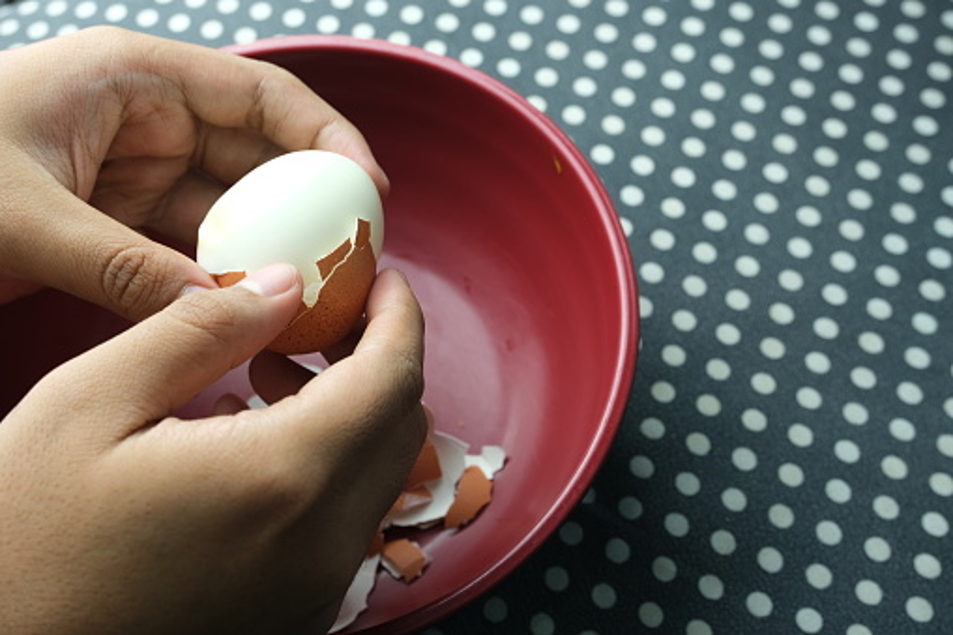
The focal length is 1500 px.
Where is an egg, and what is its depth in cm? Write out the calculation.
Pixel: (302, 236)
Edge pixels: (261, 165), (351, 330)
Apparent span = √((351 − 261)² + (330 − 165)²) = 188 px
Physical span ≈ 4.7 cm
Depth = focal length × physical span / apparent span = 1500 × 4.7 / 188 = 37.5 cm
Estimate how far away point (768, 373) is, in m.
0.446
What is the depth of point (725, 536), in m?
0.427
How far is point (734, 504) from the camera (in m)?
0.431
